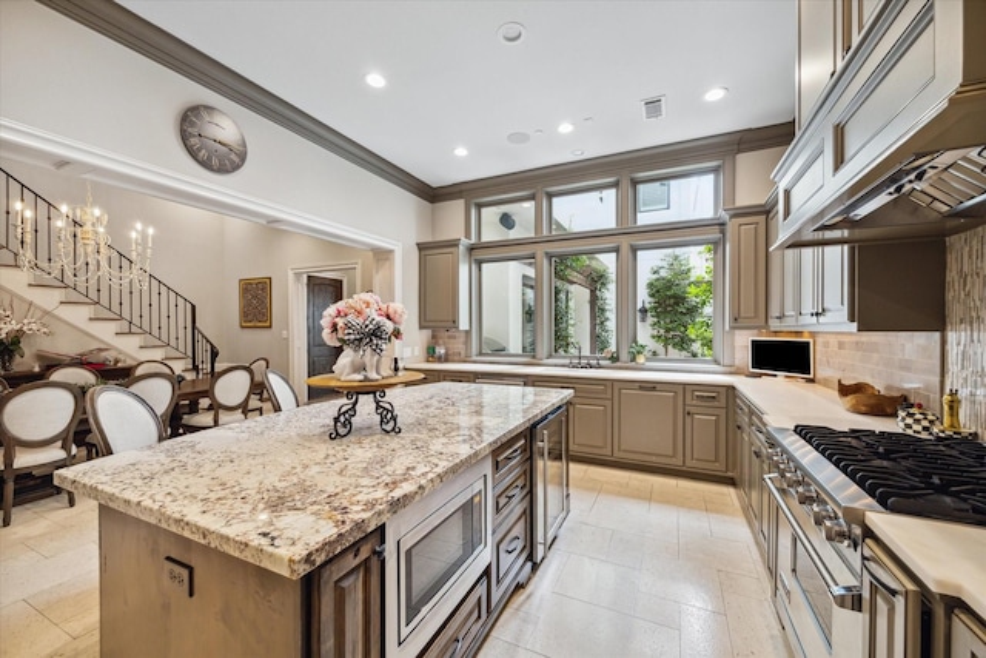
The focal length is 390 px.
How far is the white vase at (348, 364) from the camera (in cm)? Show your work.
Edge pixels: (348, 347), (348, 380)
Physical size ≈ 14.3 cm
Size in pixels = 380 − 347 = 33 px
Depth = focal length × physical size / size in pixels = 390 × 14.3 / 33 = 169.0 cm
